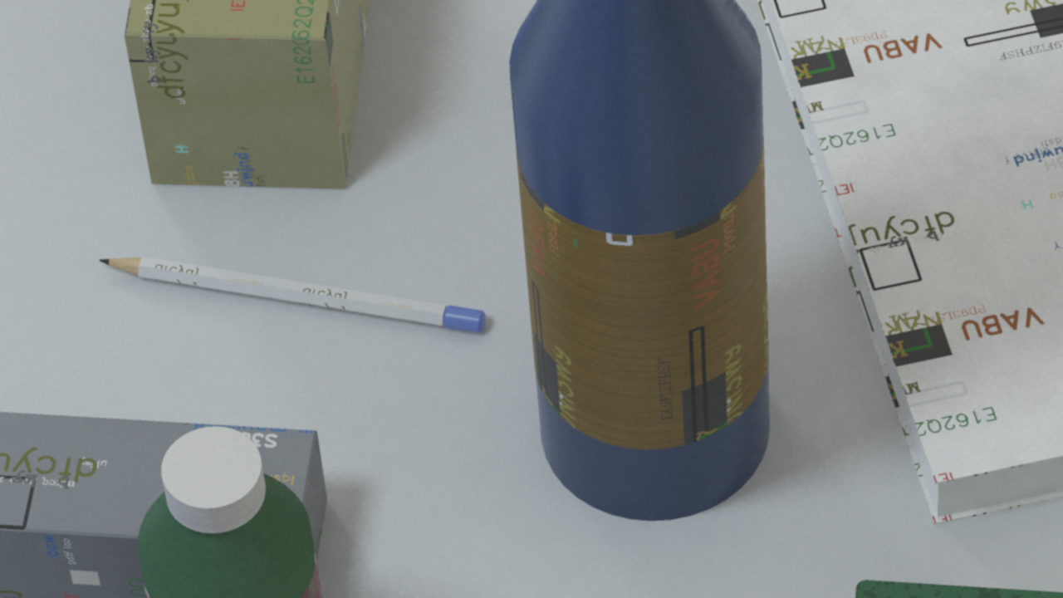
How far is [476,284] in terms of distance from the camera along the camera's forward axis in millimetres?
1615

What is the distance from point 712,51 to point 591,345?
0.413 feet

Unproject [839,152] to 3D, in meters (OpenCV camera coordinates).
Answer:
(0.104, -0.050, 1.611)

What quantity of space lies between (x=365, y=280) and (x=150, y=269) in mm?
73

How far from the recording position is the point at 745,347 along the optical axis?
1.502 meters

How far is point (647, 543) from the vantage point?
60.85 inches

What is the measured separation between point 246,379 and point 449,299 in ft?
0.246

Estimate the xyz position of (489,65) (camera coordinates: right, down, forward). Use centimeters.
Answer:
(-1.5, -8.2, 167.4)

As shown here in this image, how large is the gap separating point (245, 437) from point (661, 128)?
157 mm

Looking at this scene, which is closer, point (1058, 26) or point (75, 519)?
point (75, 519)

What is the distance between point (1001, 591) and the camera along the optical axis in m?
1.492

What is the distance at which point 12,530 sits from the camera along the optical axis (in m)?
1.514

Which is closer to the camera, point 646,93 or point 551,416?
point 646,93

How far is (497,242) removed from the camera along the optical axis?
162.5 cm

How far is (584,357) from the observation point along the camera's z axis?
149.0cm

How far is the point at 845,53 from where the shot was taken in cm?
163.8

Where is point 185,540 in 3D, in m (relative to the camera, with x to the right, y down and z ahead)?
(-0.104, 0.072, 1.428)

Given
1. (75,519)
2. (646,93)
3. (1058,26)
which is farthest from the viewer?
(1058,26)

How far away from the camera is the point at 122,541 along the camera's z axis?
1.512 meters

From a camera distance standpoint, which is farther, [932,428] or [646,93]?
[932,428]

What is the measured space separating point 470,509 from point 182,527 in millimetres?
155

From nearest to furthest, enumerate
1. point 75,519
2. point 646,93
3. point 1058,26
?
1. point 646,93
2. point 75,519
3. point 1058,26

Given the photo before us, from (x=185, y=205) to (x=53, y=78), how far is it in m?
0.078
